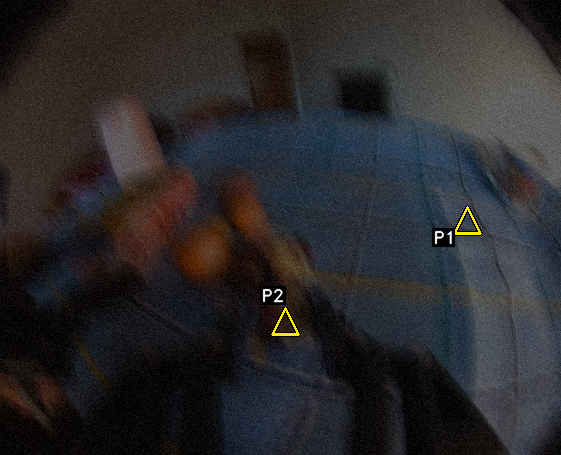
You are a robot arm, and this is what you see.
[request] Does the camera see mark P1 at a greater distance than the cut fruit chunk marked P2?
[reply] Yep.
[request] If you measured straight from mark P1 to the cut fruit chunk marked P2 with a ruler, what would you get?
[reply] ~9.0 in.
